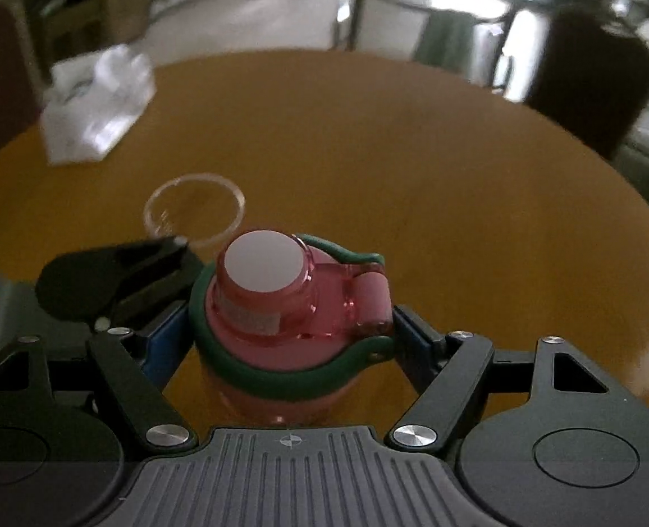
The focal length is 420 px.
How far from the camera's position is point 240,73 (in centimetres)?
58.1

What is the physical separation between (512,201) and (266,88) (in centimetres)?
36.8

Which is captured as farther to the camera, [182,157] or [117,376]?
[182,157]

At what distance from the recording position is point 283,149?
1.552 feet

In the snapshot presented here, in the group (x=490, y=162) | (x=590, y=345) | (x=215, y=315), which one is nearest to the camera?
(x=215, y=315)

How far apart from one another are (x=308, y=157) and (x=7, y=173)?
38.1 cm

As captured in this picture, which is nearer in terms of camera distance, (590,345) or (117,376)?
(117,376)

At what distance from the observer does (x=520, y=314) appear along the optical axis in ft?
1.202

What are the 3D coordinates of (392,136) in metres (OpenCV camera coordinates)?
(0.088, -0.160, 0.513)

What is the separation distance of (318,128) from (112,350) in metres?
0.465

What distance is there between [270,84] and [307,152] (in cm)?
17.0

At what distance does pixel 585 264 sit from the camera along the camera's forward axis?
415 mm

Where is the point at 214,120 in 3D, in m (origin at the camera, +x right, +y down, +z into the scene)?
(-0.139, -0.180, 0.497)

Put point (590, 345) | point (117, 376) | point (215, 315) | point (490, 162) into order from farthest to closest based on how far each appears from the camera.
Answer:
point (490, 162) → point (590, 345) → point (215, 315) → point (117, 376)

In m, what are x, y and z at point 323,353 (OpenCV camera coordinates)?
(0.000, 0.026, 0.121)

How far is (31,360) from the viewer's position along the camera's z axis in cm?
7.0

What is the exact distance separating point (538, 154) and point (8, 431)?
0.634m

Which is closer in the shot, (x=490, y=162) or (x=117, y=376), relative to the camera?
(x=117, y=376)

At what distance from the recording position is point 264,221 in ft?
1.310

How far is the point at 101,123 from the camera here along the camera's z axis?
1.357 ft

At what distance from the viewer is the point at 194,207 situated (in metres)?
0.399

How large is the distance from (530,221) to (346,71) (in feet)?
1.216

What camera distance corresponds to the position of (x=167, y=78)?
21.85 inches
